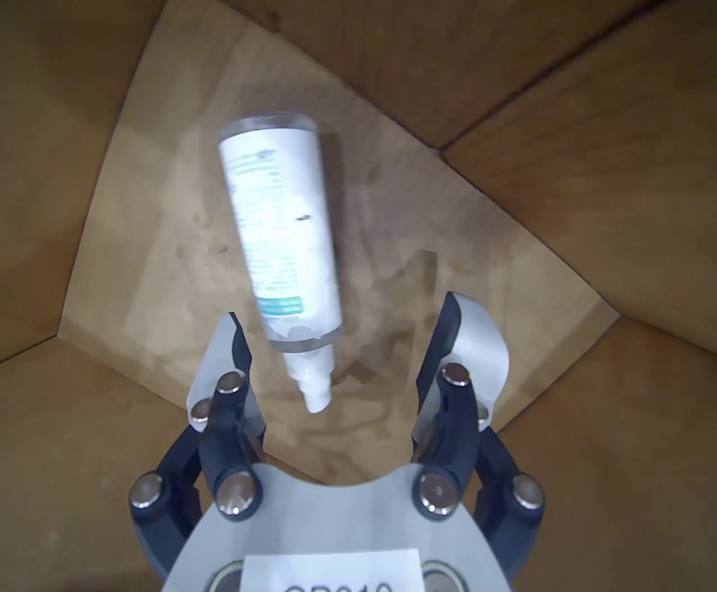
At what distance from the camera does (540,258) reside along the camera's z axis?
0.476 ft

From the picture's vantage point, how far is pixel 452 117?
0.09 meters

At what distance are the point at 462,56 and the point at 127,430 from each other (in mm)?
243

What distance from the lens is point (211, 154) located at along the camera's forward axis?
5.37 inches

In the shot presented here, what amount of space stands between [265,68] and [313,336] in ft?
0.42

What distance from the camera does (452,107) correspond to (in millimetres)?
88

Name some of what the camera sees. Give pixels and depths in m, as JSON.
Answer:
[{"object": "box", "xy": [560, 83], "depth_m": 0.053}, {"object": "white bottle", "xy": [279, 223], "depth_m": 0.099}]

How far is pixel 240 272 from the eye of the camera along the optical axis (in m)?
0.16

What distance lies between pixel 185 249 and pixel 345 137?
108 millimetres

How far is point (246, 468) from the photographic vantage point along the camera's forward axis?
0.198 ft

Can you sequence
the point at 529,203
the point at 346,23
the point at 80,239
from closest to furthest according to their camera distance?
the point at 346,23 < the point at 529,203 < the point at 80,239

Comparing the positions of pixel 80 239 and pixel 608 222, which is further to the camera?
pixel 80 239

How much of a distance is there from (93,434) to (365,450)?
170mm

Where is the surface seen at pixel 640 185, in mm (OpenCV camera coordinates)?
(72, -27, 62)

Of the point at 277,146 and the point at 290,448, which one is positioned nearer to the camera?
the point at 277,146

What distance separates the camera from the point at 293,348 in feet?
0.38

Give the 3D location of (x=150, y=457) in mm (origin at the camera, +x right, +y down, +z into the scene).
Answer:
(-123, 100, 157)

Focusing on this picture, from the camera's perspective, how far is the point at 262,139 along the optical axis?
89mm
